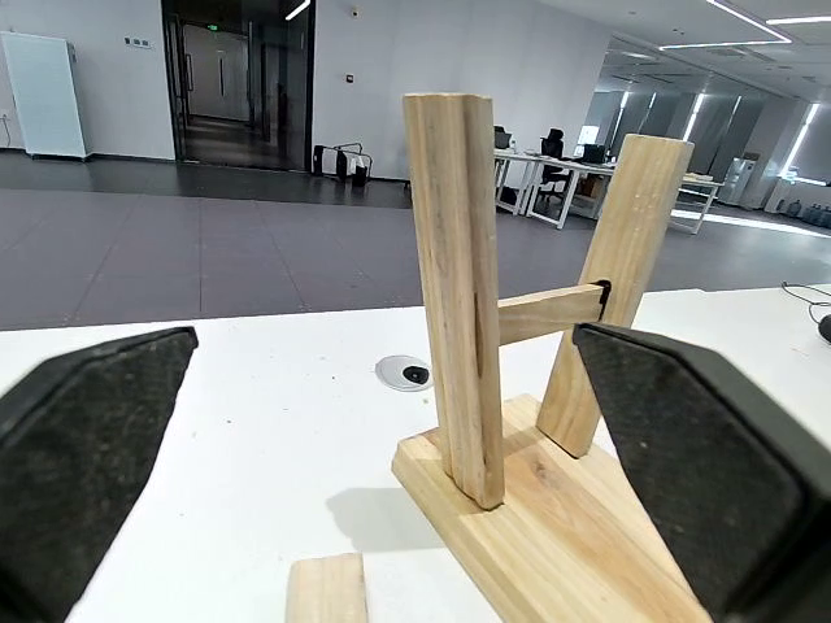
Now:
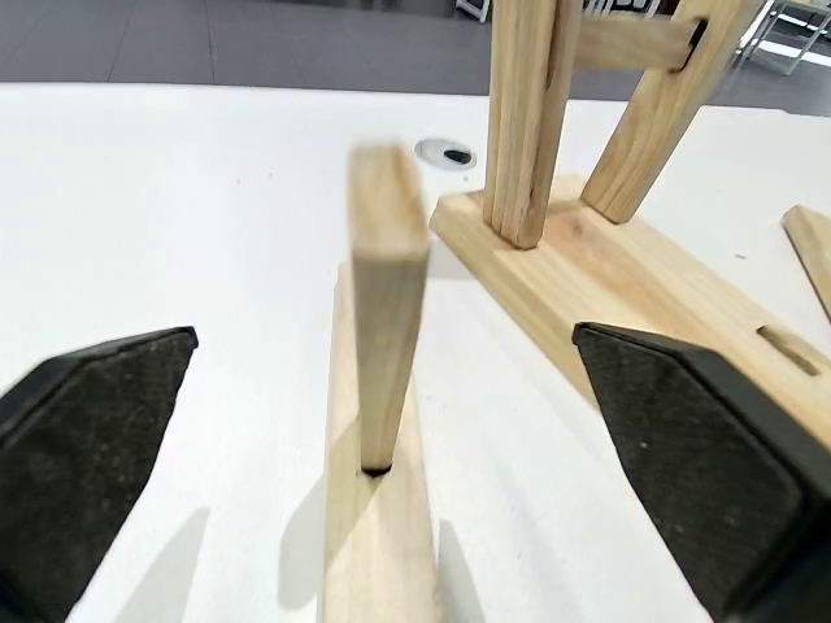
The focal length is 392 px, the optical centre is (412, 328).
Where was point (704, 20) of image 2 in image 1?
[607, 282]
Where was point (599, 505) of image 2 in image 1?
out of view
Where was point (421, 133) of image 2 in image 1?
[383, 353]
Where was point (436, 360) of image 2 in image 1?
out of view
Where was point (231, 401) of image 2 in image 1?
out of view
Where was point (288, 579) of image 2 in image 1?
out of view
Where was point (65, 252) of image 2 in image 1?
out of view
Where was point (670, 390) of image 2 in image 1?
on the gripper
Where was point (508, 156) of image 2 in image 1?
[456, 424]
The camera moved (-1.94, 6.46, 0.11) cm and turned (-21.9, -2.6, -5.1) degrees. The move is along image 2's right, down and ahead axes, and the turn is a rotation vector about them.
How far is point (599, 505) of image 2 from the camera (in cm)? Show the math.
In image 1: out of view, so can't triangulate
Depth by eye ≈ 17.0 cm
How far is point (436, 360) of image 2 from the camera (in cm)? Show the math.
In image 1: out of view, so can't triangulate
Depth by eye ≈ 21.3 cm
